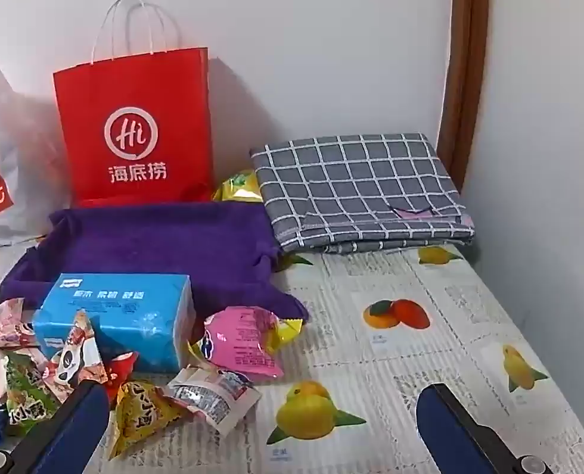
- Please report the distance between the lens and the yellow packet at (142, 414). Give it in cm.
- Roughly 23.8 cm.
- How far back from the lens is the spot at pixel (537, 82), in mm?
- Around 455 mm.
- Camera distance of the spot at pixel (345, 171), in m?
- Its depth is about 0.608 m.
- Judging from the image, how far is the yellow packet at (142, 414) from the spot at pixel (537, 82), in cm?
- Roughly 67.7 cm in a straight line.
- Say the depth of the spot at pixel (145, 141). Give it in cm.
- Roughly 49.9 cm from the viewpoint.
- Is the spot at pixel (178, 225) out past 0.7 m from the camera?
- No.
